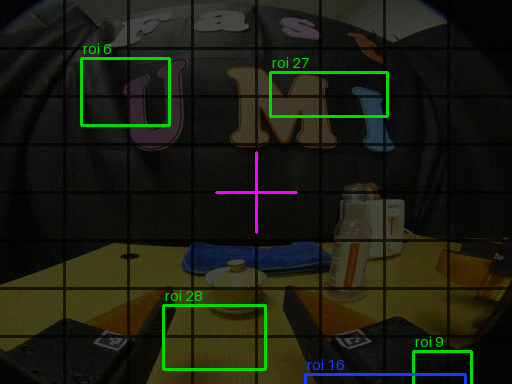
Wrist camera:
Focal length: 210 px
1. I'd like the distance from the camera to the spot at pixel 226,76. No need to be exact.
59cm
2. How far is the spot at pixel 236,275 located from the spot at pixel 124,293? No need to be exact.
20cm
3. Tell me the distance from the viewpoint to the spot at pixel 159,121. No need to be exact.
55cm
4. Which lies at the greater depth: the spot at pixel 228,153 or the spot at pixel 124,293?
the spot at pixel 228,153
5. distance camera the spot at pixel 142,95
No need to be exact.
53cm
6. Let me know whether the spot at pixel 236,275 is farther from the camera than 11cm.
yes
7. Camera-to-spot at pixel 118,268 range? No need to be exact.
36cm
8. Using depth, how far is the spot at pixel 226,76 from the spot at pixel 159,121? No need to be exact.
28cm
